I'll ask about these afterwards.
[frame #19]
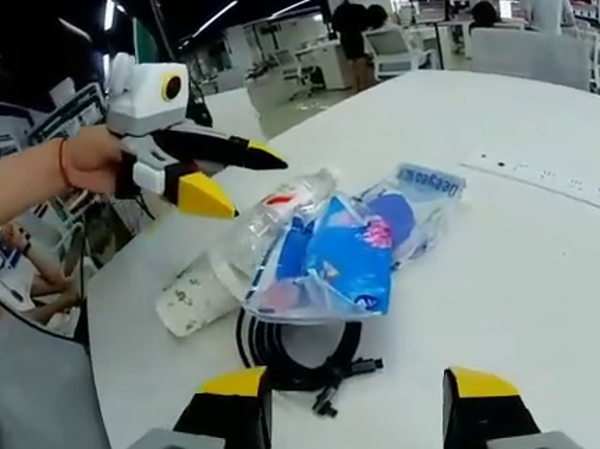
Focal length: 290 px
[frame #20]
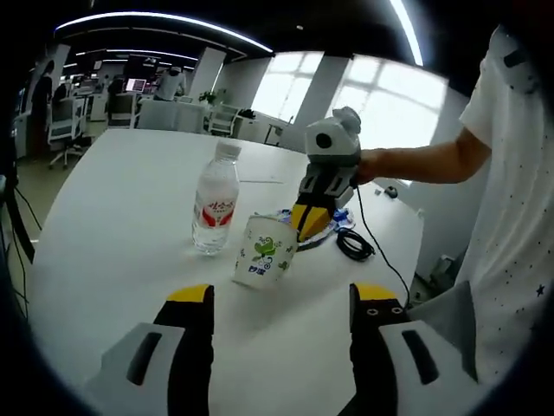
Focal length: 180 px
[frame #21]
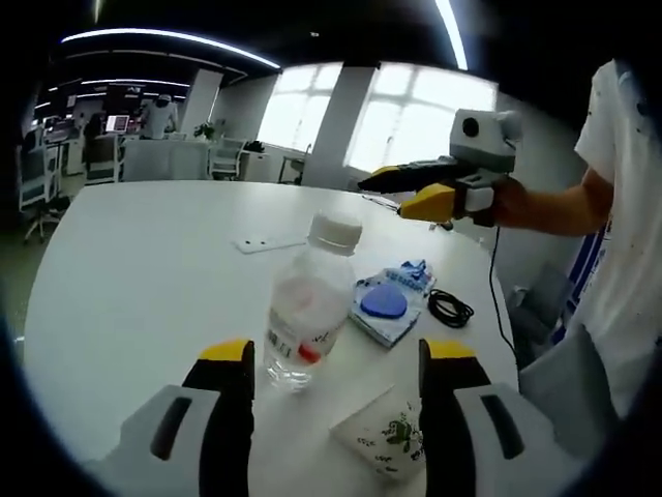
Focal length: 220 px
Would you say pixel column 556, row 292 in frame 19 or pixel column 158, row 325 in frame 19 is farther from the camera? pixel column 158, row 325 in frame 19
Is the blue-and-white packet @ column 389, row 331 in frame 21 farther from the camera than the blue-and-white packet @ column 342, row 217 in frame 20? no
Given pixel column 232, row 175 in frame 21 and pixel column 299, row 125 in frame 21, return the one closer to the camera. pixel column 232, row 175 in frame 21
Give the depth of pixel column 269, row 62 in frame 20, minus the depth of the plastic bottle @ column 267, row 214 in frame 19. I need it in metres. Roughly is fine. 3.41 meters
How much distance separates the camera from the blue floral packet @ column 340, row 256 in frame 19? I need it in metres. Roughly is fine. approximately 0.23 meters
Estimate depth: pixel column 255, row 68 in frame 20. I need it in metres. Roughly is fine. approximately 4.11 meters
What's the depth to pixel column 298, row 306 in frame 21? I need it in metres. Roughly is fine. approximately 0.13 meters
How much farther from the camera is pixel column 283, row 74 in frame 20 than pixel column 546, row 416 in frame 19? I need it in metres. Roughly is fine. 3.35 meters
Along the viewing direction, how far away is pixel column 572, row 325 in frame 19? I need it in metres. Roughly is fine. approximately 0.14 meters
